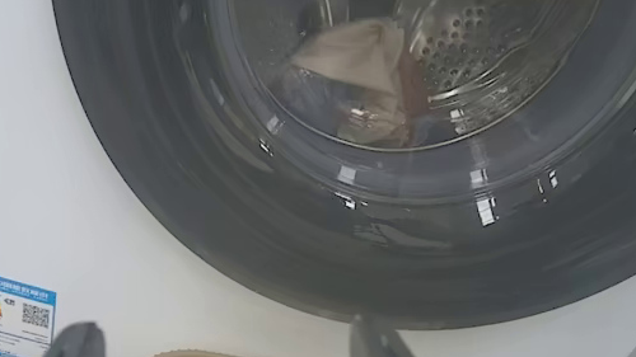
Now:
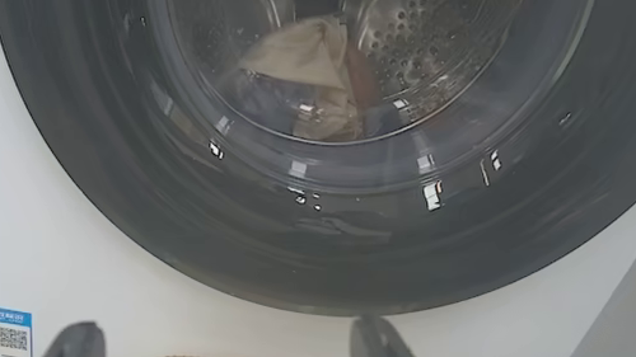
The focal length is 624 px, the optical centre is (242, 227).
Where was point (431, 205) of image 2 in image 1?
[485, 220]
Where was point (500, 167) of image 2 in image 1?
[557, 186]
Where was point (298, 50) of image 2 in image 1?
[351, 50]
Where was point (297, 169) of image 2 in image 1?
[345, 174]
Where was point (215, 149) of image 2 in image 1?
[265, 147]
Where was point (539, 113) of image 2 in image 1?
[600, 139]
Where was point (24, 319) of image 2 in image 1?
[49, 297]
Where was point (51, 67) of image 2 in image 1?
[104, 48]
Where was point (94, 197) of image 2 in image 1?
[133, 183]
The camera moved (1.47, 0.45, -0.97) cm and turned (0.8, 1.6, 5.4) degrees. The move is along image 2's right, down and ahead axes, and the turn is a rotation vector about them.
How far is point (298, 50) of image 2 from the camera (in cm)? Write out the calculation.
Same point in image 1: (351, 50)
Lens distortion: small
Without the rotation = (351, 50) rotated by (-0.8, -1.6, -5.4) degrees = (316, 52)
Disparity in x = 316 - 298 = 18 px
Pixels from centre = 316 - 242 = 74 px
Depth = (focal length * move right - pixels from centre * move ahead) / disparity = (624 * 1.47 - 74 * (-0.97)) / 18 = (917.28 - (-71.78)) / 18 = 989.06 / 18 = 54.9 cm
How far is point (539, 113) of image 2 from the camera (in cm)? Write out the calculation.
Same point in image 1: (600, 139)
Lens distortion: small
Without the rotation = (600, 139) rotated by (-0.8, -1.6, -5.4) degrees = (567, 117)
Disparity in x = 567 - 539 = 28 px
Pixels from centre = 567 - 242 = 325 px
Depth = (focal length * move right - pixels from centre * move ahead) / disparity = (624 * 1.47 - 325 * (-0.97)) / 28 = (917.28 - (-315.25)) / 28 = 1232.53 / 28 = 44.0 cm
